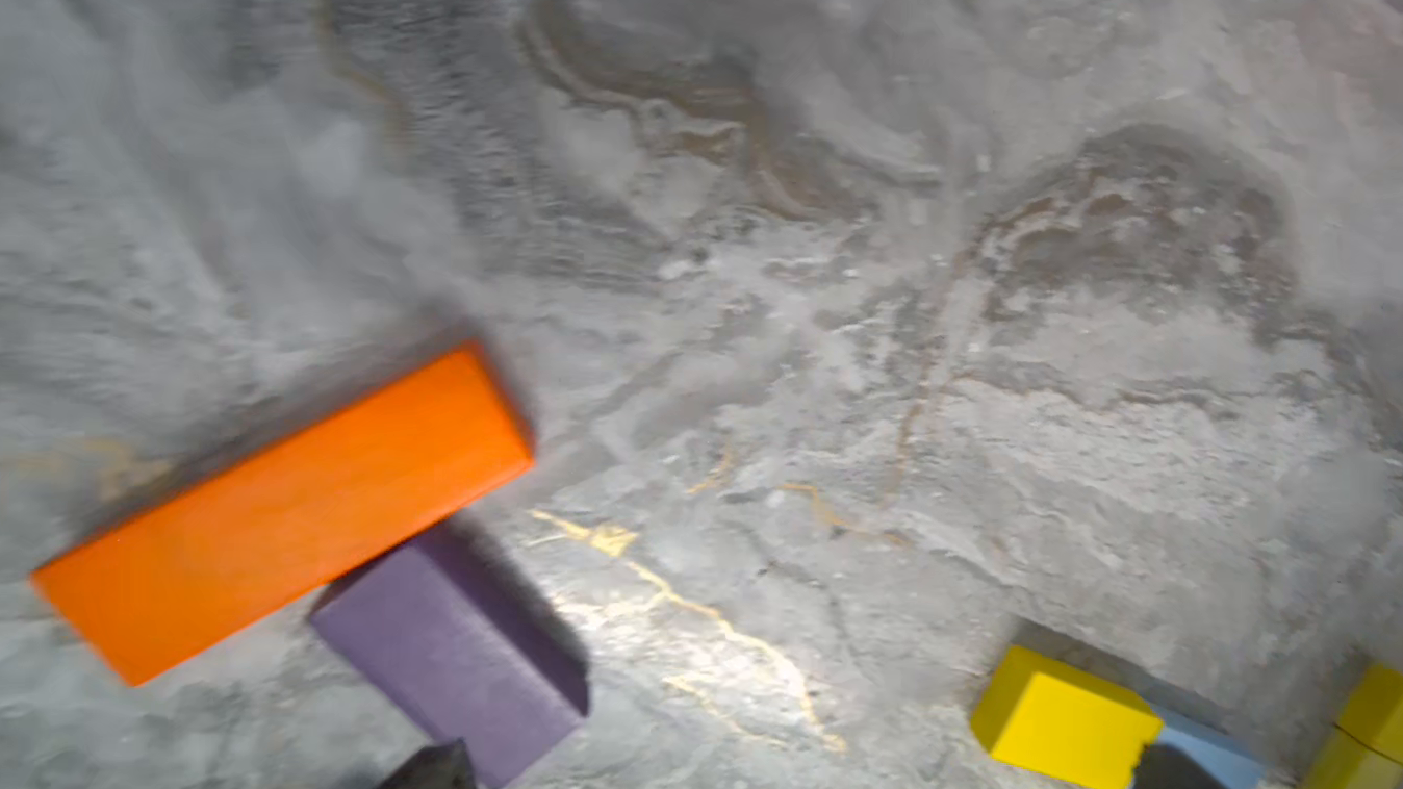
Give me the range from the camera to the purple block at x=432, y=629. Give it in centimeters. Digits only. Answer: 15.7
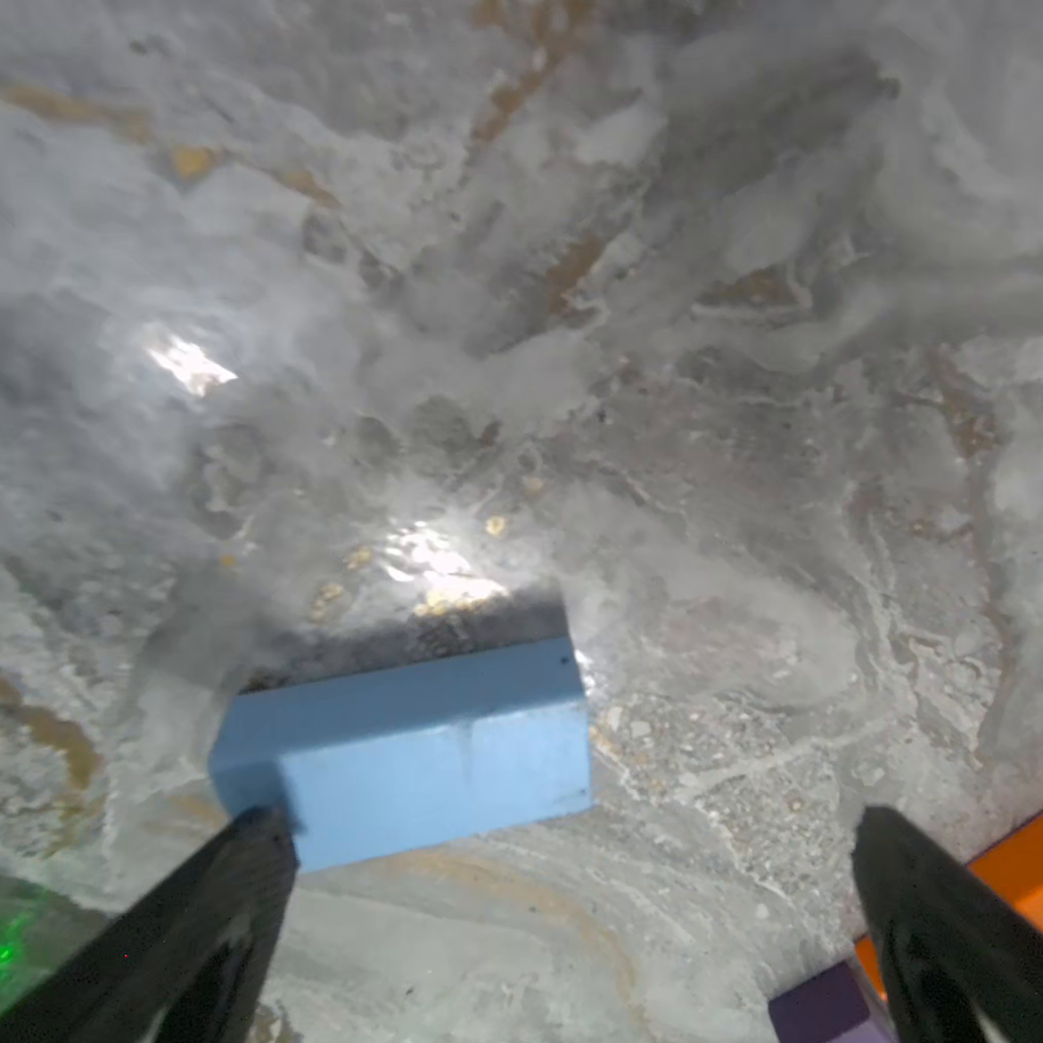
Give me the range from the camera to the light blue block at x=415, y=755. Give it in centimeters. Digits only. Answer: 10.1
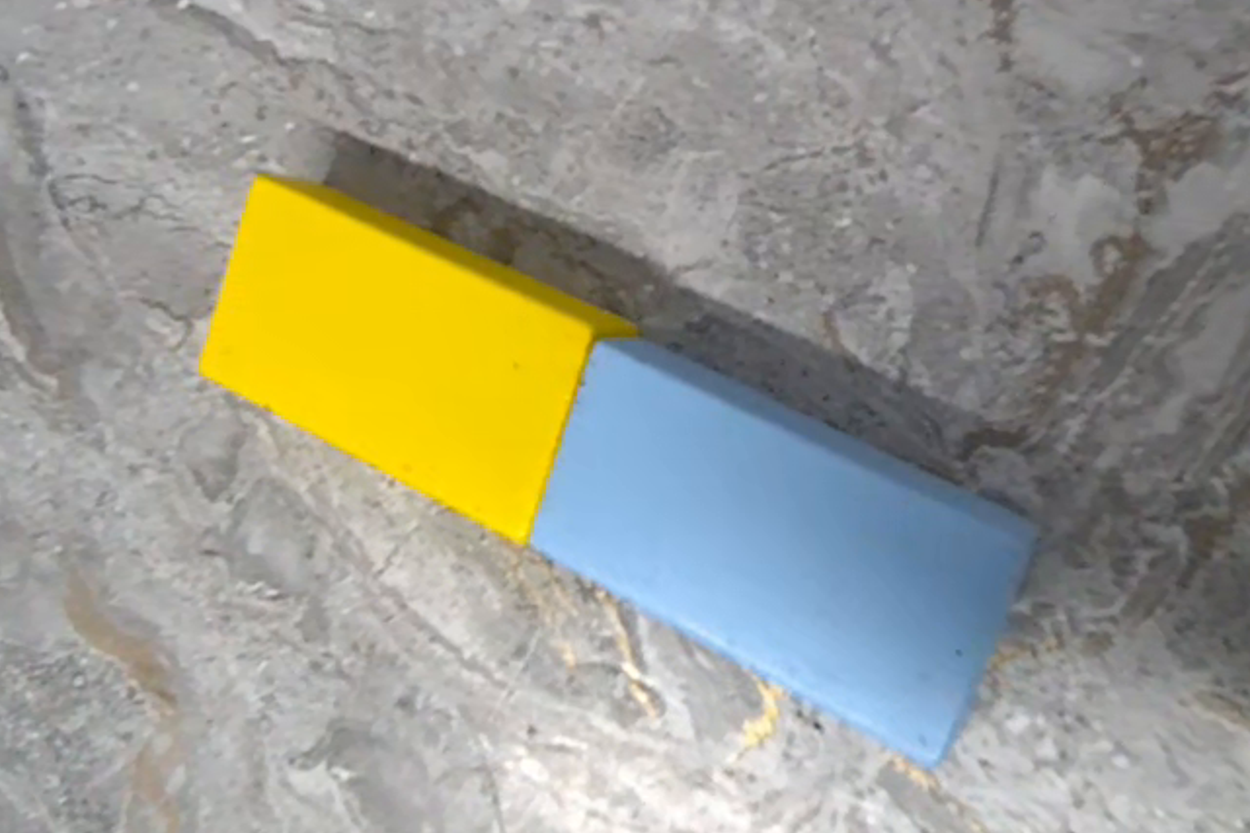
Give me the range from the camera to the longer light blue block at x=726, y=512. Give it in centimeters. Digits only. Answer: 16.5
